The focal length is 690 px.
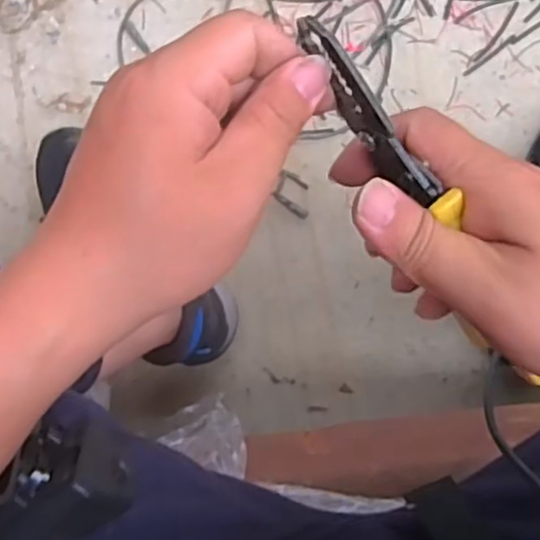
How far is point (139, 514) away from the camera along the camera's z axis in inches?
15.48

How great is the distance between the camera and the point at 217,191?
212 millimetres

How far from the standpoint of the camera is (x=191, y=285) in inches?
8.79

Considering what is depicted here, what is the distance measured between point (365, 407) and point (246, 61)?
60.9cm

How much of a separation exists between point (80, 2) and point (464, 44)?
0.419 metres

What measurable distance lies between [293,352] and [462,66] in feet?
1.181

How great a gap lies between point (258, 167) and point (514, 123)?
59.2cm

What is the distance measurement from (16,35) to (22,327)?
60.0cm

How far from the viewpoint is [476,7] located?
699 mm

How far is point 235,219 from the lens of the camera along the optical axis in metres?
0.217

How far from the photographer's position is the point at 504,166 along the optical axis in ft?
0.768

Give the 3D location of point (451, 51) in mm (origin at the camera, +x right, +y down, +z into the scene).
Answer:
(196, -236, 708)

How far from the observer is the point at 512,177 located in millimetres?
231

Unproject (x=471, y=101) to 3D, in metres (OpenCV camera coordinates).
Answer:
(0.221, -0.185, 0.727)

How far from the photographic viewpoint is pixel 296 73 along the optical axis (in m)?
0.230

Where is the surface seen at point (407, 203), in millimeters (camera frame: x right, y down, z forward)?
(47, -24, 235)

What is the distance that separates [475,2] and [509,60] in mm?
73

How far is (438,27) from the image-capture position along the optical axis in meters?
0.703
